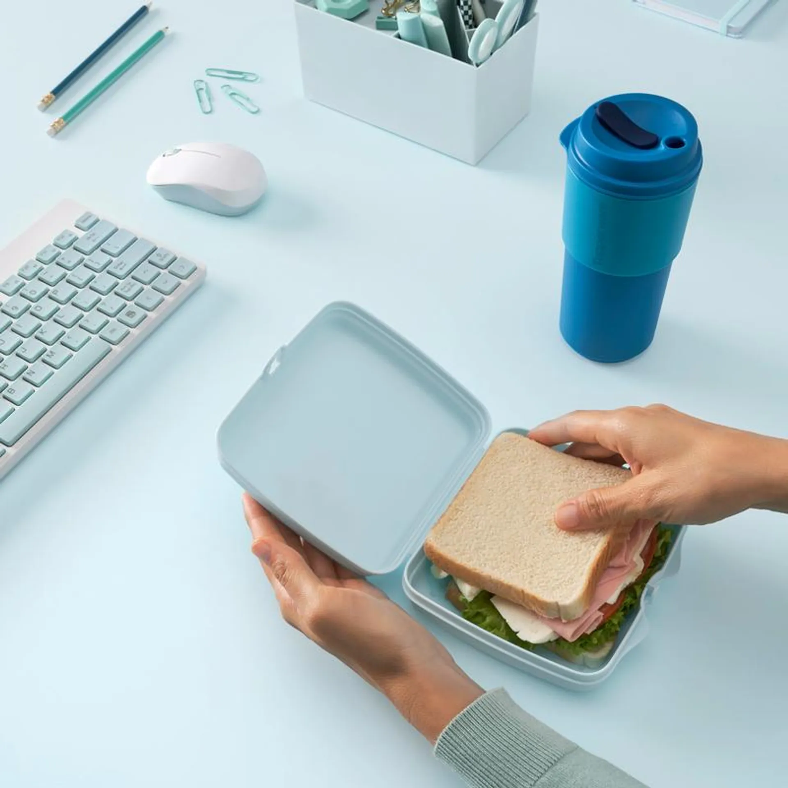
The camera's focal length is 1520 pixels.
width of the blue travel tumbler @ (624, 218) in scene = 8cm
the sandwich @ (542, 555) physical width = 13cm
the blue travel tumbler @ (624, 218) longest visible dimension = 18cm
